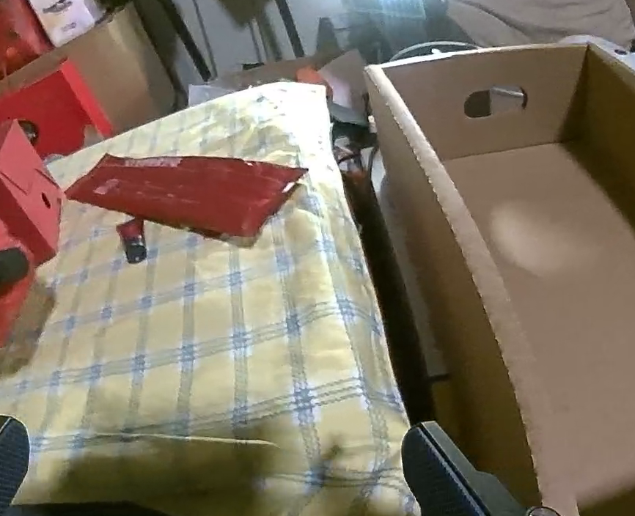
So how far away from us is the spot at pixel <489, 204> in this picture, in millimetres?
~374 mm
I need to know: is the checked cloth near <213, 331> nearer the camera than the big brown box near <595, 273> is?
yes
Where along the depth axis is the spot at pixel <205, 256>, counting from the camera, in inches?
~11.2 in
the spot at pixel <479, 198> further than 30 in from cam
no
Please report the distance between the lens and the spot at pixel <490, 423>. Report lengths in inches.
~7.1 in
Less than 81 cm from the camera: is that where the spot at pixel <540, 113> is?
yes
